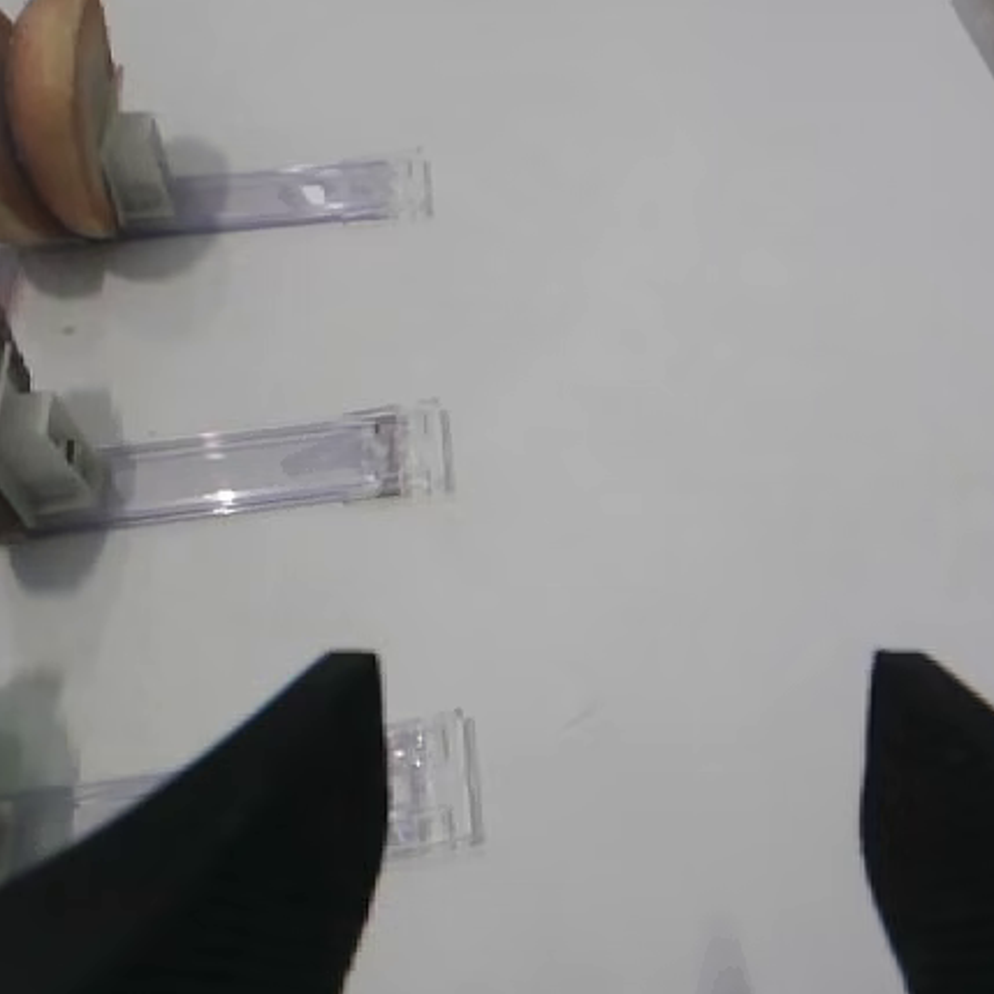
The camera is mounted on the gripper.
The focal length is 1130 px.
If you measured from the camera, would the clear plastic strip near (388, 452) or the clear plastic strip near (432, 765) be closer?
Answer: The clear plastic strip near (432, 765)
